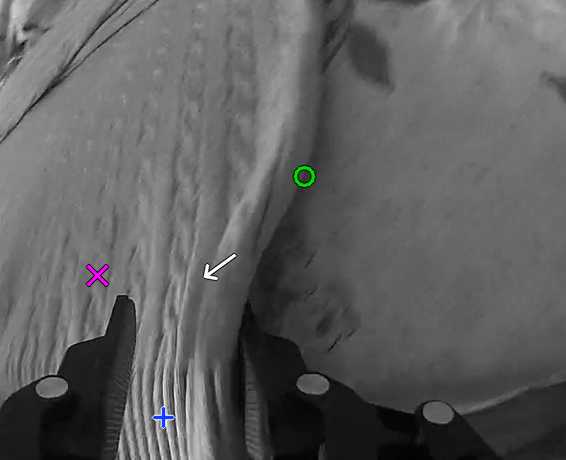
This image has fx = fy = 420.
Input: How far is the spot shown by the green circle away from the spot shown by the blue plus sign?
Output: About 9.2 cm.
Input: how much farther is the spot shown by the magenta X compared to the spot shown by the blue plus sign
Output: About 4.9 cm.
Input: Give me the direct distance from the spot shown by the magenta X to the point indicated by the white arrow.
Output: About 6.8 cm.
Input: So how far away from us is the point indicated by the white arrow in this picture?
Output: About 13.6 cm.
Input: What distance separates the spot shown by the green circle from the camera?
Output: About 13.9 cm.
